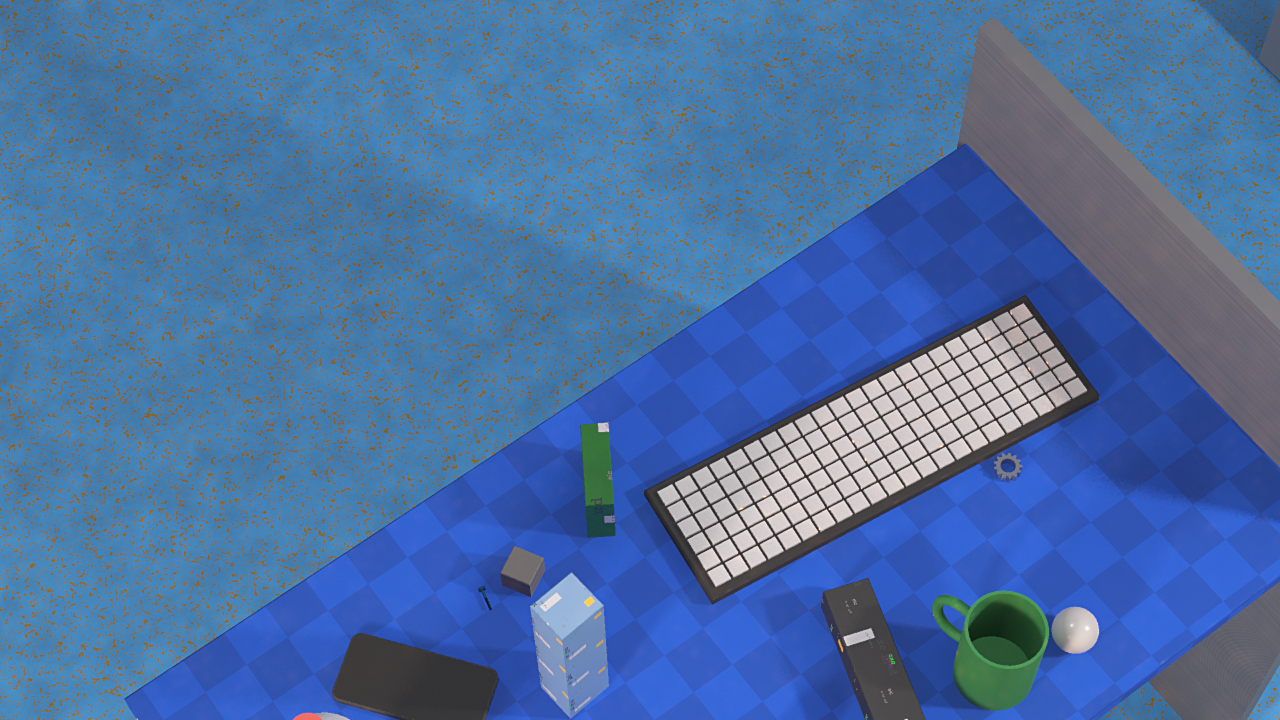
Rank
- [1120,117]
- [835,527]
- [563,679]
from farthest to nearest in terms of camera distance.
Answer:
[1120,117]
[835,527]
[563,679]

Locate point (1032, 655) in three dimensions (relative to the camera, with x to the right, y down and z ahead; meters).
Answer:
(0.358, 0.270, 2.248)

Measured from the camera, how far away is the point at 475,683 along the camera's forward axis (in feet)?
7.416

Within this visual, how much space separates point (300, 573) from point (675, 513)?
82.4cm

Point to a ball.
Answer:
[1075, 630]

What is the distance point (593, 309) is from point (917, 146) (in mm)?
496

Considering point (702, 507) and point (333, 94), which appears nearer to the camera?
point (702, 507)

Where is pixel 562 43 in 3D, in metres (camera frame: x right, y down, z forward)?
(-0.106, -0.434, 3.379)

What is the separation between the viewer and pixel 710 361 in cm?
242.5

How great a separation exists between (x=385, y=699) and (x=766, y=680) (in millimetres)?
350

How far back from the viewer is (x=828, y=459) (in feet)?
7.723

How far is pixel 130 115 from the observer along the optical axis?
3.332 meters

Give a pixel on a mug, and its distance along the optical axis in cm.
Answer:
[999, 642], 227.7 cm

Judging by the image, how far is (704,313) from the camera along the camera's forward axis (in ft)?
10.418

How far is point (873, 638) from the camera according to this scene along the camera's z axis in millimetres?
2245

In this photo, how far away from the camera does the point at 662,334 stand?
124.47 inches

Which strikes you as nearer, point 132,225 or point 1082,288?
point 1082,288

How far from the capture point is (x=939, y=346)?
2414 mm

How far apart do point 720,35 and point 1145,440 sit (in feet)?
3.914
